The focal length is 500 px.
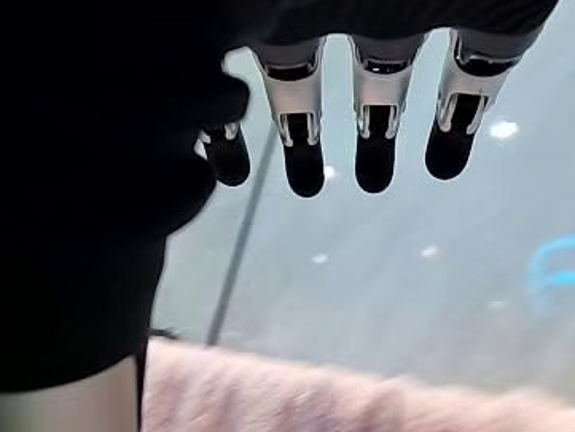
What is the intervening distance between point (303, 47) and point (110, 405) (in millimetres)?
85

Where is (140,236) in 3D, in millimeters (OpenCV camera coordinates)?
(-17, 3, 60)

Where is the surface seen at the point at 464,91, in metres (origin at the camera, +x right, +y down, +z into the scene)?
(0.048, -0.033, 0.138)

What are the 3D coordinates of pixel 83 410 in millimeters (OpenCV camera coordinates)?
(-26, 25, 63)

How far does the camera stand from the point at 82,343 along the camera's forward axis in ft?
0.199

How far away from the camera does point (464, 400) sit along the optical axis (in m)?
0.187

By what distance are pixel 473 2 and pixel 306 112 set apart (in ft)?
0.254

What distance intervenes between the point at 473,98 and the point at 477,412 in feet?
0.382

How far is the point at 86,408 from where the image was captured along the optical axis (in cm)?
6.4

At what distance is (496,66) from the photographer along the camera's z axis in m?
0.121

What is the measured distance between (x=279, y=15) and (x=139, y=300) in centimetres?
4.1

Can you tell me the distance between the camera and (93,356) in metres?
0.062

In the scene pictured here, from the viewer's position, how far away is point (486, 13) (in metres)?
0.089

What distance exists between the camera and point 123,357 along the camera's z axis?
0.066 m

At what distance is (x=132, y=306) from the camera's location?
0.065 meters

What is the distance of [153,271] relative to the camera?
6.8 centimetres

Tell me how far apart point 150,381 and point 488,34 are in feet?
0.949
